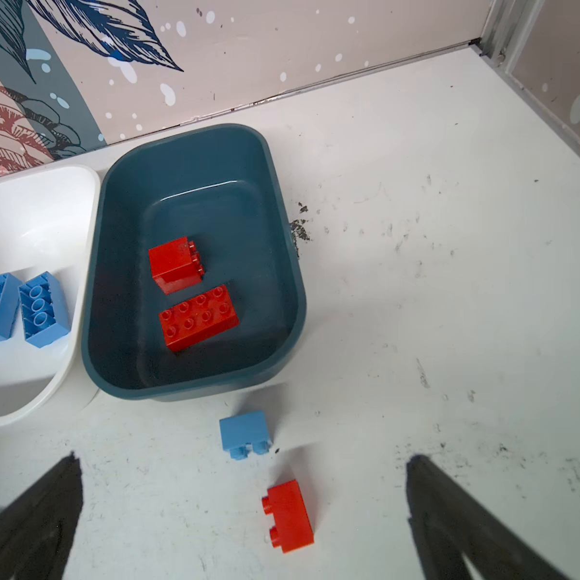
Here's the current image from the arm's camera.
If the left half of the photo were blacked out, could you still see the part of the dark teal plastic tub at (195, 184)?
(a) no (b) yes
a
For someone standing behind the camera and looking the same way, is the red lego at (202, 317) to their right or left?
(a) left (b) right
a
